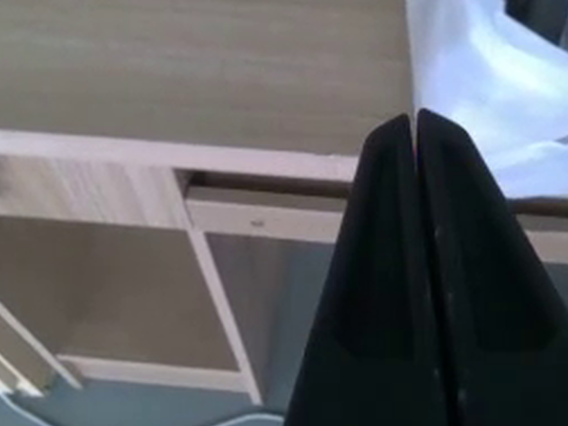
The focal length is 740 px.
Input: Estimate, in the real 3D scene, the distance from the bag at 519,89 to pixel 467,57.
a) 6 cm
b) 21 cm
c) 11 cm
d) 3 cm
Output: d
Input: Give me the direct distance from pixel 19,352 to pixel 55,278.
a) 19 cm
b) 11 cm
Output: b
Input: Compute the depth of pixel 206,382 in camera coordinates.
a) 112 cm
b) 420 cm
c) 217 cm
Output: a
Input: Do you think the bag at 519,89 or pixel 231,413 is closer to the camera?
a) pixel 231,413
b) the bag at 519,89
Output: b
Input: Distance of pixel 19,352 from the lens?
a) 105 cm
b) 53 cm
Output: a
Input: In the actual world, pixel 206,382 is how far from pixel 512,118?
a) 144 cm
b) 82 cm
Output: b
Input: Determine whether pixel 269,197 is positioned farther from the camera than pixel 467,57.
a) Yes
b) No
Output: a
